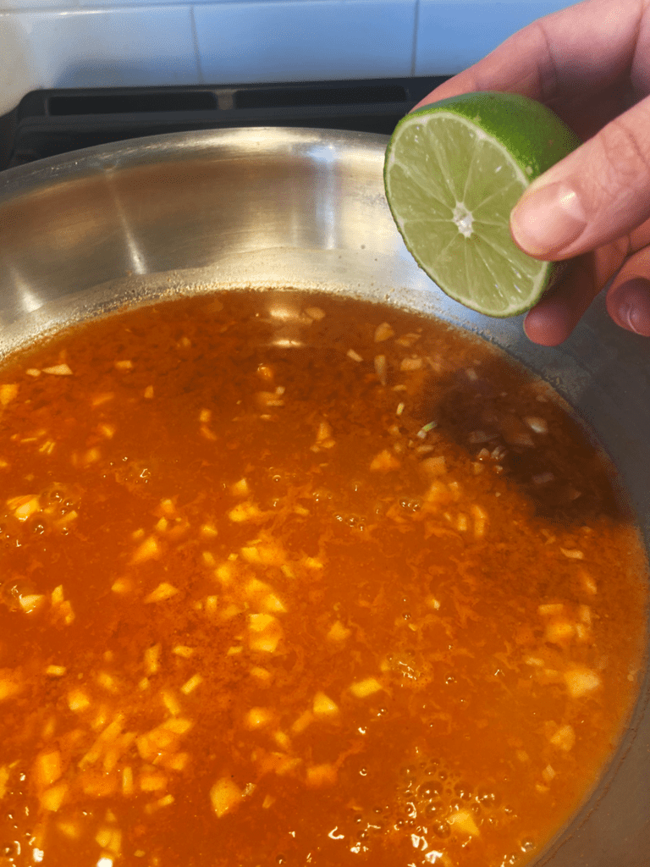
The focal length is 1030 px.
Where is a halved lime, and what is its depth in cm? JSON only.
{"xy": [474, 194], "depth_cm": 21.8}
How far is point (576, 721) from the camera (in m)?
0.22
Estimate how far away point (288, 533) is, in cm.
24.5
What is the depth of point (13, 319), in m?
0.29
